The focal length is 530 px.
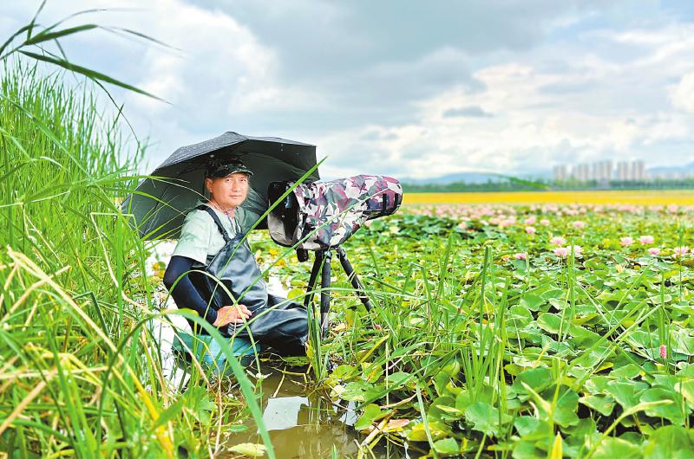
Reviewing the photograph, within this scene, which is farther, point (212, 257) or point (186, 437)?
point (212, 257)

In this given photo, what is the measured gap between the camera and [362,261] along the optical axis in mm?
3625

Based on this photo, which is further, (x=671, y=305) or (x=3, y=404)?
(x=671, y=305)

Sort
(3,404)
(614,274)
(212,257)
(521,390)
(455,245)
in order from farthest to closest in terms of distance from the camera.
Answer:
(455,245) > (614,274) > (212,257) > (521,390) > (3,404)

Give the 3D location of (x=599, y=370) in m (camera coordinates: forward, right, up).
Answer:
(1.45, 0.69, -0.39)

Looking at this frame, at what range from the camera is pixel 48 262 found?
1.16m

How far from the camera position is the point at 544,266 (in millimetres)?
2895

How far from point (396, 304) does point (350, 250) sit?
2601 millimetres

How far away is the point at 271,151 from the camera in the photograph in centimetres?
200

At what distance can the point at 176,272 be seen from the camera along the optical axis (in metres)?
1.78

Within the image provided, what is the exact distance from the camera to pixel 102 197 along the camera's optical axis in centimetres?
113

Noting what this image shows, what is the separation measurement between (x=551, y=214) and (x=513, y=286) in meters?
5.54

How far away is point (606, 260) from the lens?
3.09 metres

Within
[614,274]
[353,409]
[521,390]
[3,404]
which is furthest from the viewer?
[614,274]

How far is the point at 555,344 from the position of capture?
5.30ft

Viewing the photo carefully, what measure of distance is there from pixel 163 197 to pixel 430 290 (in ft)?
3.39

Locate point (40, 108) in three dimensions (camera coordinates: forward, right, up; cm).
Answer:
(243, -142, 56)

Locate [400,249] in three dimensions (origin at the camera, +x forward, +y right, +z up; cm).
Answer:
(396, 40, -15)

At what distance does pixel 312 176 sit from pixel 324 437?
1005mm

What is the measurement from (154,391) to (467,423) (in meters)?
0.73

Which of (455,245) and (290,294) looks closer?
(290,294)

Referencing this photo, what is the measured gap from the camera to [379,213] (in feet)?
6.57

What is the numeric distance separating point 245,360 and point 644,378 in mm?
1324
